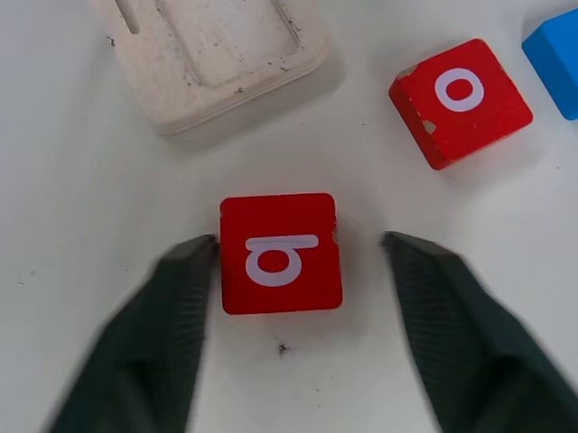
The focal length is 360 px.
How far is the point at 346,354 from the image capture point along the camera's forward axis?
10.0 cm

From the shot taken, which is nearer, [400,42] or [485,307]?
[485,307]

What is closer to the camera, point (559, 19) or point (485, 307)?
point (485, 307)

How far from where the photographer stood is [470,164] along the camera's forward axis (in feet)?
0.359

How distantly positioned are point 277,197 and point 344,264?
0.029 m

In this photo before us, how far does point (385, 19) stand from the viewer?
0.116 m

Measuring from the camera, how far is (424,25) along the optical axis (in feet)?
0.380

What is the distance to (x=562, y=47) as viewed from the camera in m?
0.105

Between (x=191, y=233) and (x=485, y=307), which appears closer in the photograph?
(x=485, y=307)

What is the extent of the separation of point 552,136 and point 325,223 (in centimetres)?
7.9

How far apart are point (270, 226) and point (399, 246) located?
34mm

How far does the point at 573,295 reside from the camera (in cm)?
10.4

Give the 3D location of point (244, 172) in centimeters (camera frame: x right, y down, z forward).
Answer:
(-1.2, -1.3, 11.0)

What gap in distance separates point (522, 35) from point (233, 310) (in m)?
0.126

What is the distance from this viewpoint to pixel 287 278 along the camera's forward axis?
0.094 m

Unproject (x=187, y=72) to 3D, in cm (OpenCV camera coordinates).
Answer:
(-2.8, -4.2, 10.3)

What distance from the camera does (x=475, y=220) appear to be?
4.22 inches

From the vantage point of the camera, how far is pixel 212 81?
0.105 metres

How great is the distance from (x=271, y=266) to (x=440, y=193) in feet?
0.186

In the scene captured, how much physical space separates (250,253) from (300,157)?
0.035 metres

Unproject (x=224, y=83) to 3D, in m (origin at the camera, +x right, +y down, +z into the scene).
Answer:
(-0.017, -0.039, 0.103)
